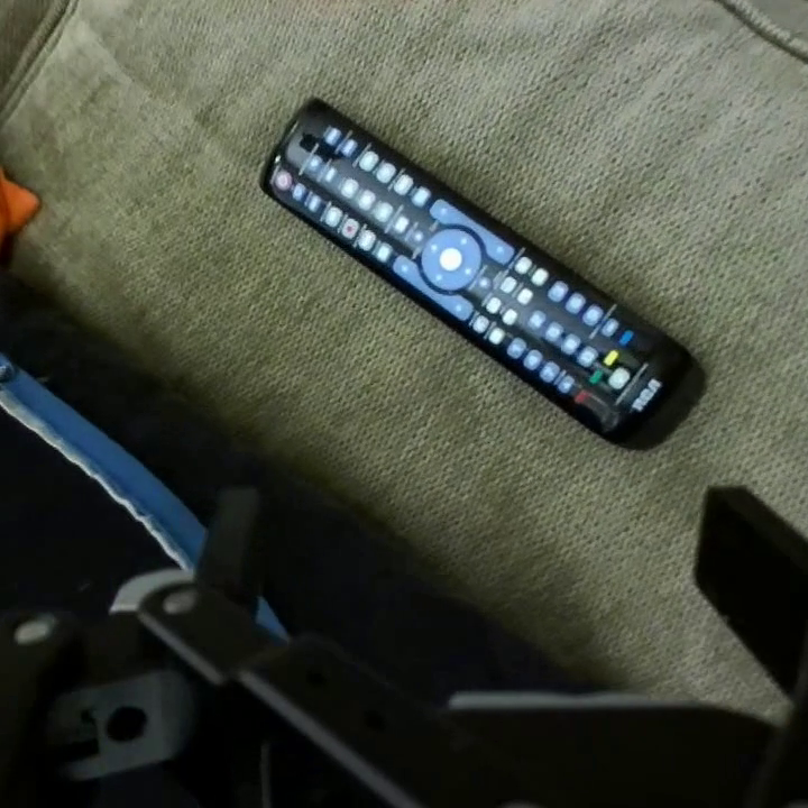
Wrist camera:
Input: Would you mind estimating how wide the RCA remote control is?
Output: 4.0cm
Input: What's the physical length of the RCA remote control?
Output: 19.1cm
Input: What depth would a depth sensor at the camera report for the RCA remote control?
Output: 33.0cm
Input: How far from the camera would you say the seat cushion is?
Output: 32.0cm
